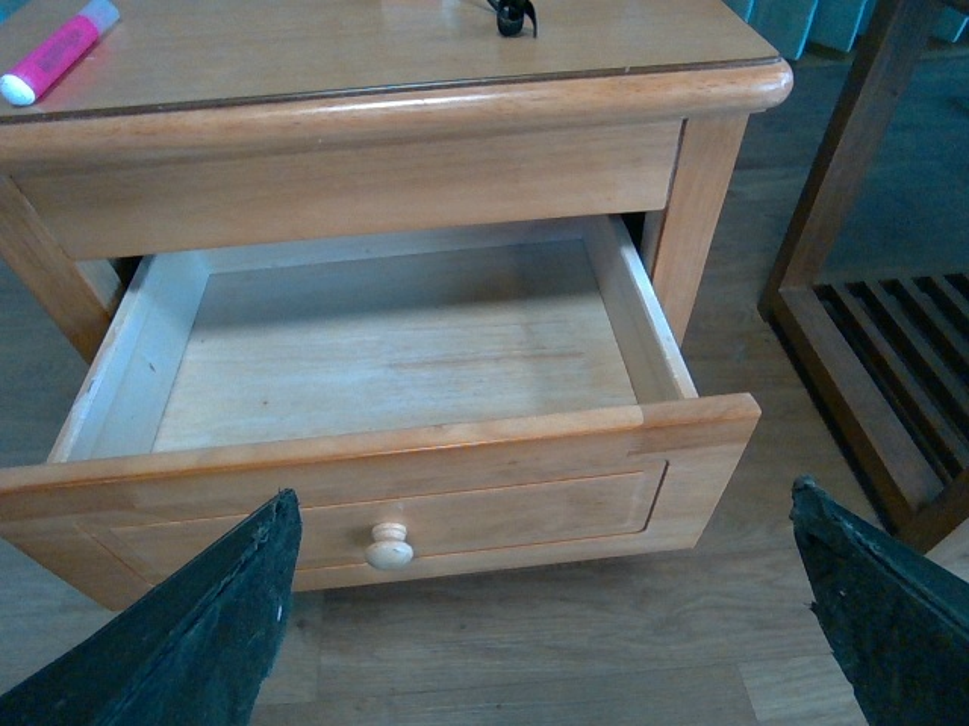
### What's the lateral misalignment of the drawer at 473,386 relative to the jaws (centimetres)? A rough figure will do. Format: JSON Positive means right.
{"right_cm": -2}

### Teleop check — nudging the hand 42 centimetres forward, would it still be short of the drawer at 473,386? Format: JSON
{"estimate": false}

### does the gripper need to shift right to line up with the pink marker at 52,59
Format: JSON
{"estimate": false}

